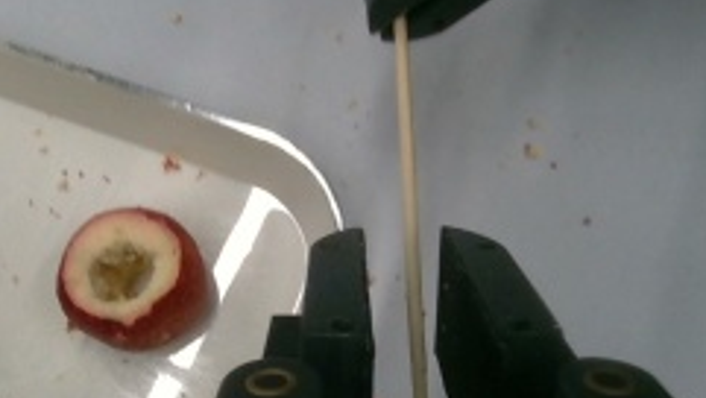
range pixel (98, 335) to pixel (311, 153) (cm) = 7
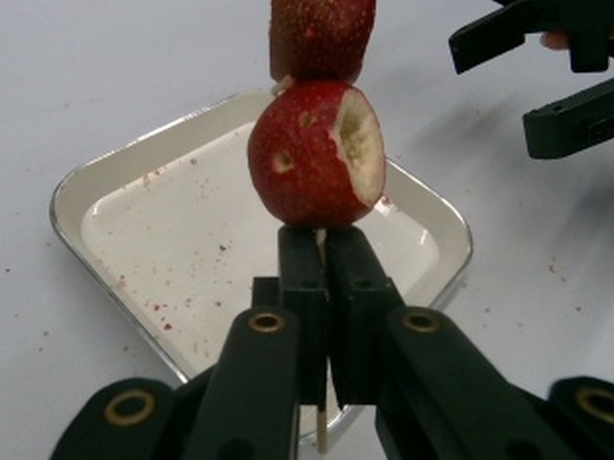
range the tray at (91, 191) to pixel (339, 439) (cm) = 15
